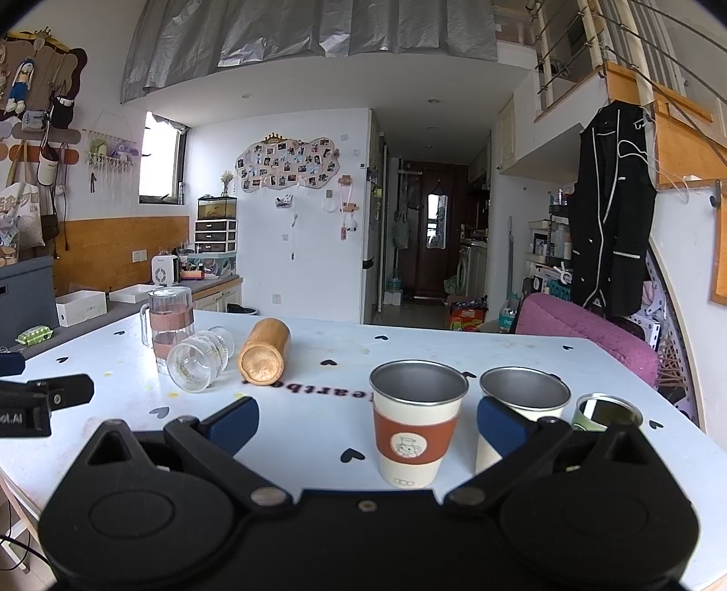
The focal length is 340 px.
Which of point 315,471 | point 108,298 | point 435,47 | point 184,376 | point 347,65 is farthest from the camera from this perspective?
point 108,298

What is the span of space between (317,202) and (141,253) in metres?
1.444

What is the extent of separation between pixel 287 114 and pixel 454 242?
9.138ft

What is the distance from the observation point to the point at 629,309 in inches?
27.75

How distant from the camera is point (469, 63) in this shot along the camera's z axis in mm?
1375

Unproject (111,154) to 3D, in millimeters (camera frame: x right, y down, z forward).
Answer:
(-1735, -1078, 1564)

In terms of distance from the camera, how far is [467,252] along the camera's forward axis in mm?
3711

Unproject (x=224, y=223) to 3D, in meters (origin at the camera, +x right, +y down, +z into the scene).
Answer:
(-1.180, -0.742, 2.484)

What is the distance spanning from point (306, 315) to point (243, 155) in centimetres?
146.7

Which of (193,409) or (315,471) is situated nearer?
(315,471)

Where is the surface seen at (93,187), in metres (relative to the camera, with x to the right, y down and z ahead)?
(-1.774, -0.821, 1.502)

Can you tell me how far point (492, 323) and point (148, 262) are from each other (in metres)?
2.674

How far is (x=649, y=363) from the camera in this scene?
0.564 meters

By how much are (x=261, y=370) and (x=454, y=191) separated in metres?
4.334

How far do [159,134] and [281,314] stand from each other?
1.914 meters

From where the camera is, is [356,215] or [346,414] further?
[356,215]

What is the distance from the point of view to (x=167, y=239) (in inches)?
94.20

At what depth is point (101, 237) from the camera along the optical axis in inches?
65.67

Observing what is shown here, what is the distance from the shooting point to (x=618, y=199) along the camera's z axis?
0.730 metres

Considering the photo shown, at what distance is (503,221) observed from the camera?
7.577 feet

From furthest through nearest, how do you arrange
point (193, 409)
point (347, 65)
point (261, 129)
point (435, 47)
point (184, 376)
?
point (261, 129)
point (347, 65)
point (435, 47)
point (184, 376)
point (193, 409)

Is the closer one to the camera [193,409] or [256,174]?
[193,409]

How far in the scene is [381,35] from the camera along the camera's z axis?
1.283 metres
